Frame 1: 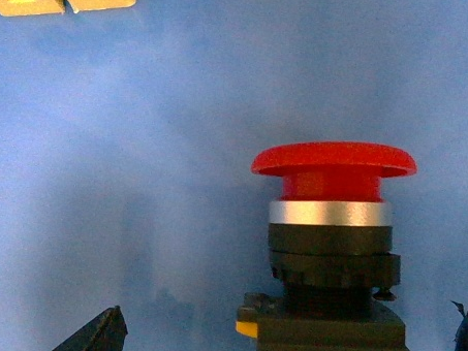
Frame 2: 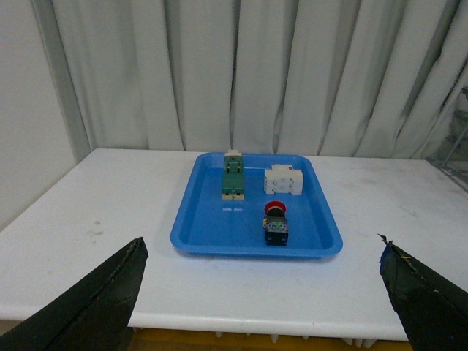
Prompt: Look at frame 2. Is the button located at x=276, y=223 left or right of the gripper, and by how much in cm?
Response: Right by 6 cm

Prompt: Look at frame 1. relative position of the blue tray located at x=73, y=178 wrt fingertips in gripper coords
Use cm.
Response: Left by 6 cm, up by 2 cm, forward by 4 cm

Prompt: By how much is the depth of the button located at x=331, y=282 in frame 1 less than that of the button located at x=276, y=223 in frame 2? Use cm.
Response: 38 cm

